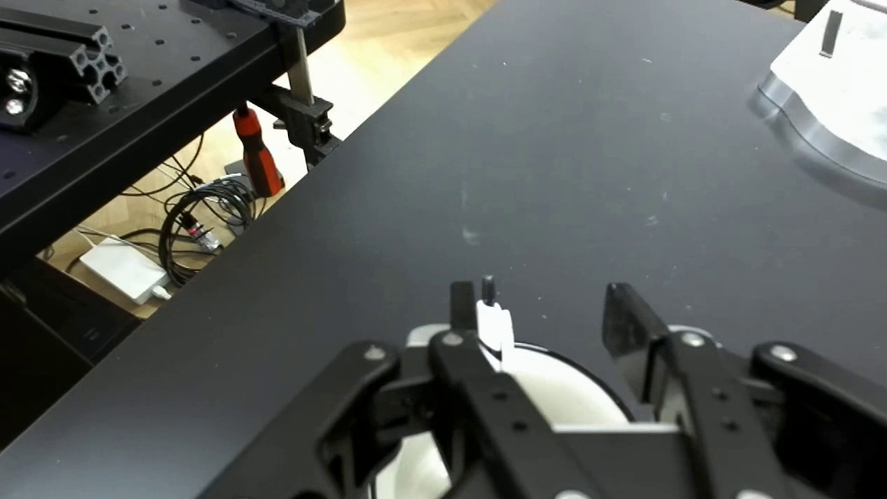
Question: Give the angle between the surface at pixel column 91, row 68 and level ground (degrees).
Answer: 87°

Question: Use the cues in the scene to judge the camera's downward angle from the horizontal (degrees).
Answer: 54°

